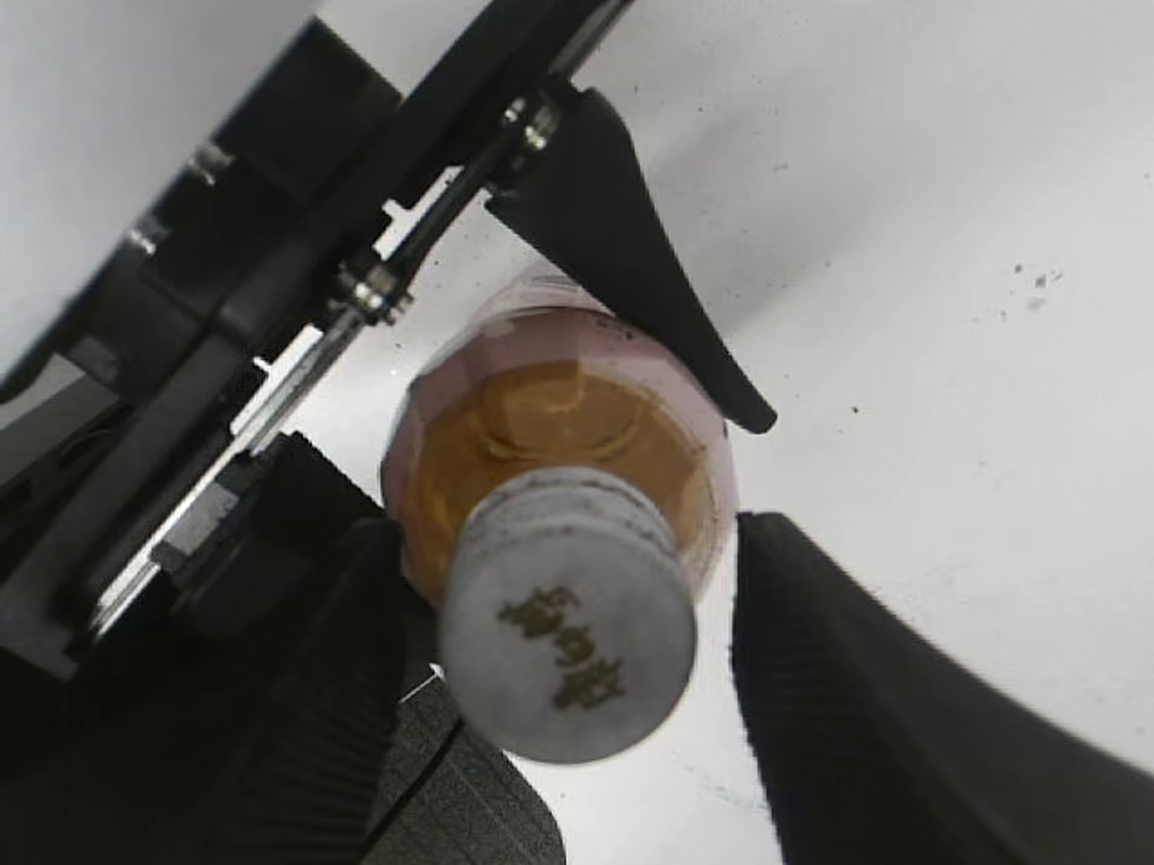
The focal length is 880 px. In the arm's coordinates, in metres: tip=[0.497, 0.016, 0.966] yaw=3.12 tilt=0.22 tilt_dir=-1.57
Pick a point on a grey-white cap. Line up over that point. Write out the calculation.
Grey-white cap: pixel (568, 638)
Going straight down, the gripper lands at: (572, 584)
Gap right in the image ~ -0.001 m
Gap up in the image ~ 0.003 m
Image right, in the arm's axes = (cos(yaw), sin(yaw)) = (cos(3.12), sin(3.12)) = (-1.000, 0.022)
Image up, in the arm's axes = (-sin(yaw), cos(yaw)) = (-0.022, -1.000)
Move = gap right * image right + gap up * image up = -0.001 * (-1.000, 0.022) + 0.003 * (-0.022, -1.000) = (0.001, -0.003) m
Goal = tip + move = (0.497, 0.016) + (0.001, -0.003) = (0.498, 0.013) m
Length of the move = sqrt(0.001**2 + (-0.003)**2) = 0.003 m
Lined up already (within 0.02 m)? 0.003 < 0.02, so yes
